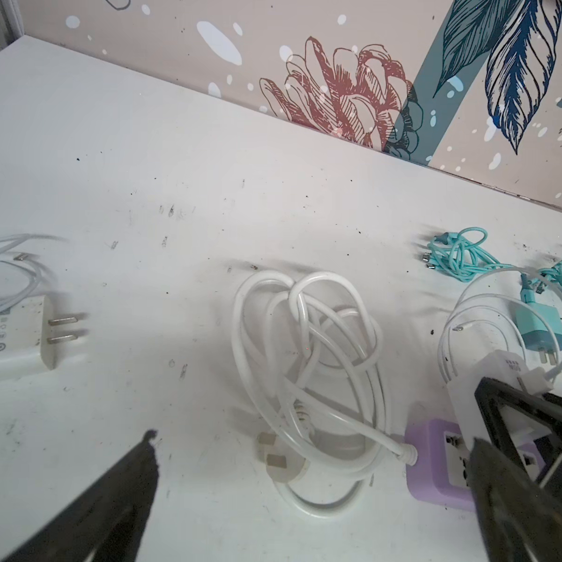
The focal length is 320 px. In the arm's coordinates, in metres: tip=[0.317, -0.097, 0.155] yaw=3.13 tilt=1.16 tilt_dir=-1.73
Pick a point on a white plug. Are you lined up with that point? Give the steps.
White plug: pixel (1, 348)
Where the gripper would land if lowered vertically: (240, 499)
Error right in the picture ~ -0.155 m
Error up in the picture ~ 0.065 m
Picture right, in the arm's axes = (cos(yaw), sin(yaw)) = (cos(3.13), sin(3.13)) = (-1.000, 0.012)
Picture up, in the arm's axes = (-sin(yaw), cos(yaw)) = (-0.012, -1.000)
Move = error right * picture right + error up * picture up = -0.155 * (-1.000, 0.012) + 0.065 * (-0.012, -1.000) = (0.154, -0.067) m
Target = tip + move = (0.317, -0.097) + (0.154, -0.067) = (0.471, -0.164) m
Length of the move = sqrt(0.154**2 + (-0.067)**2) = 0.168 m
Lined up (within 0.02 m)? 0.168 >= 0.02, so no
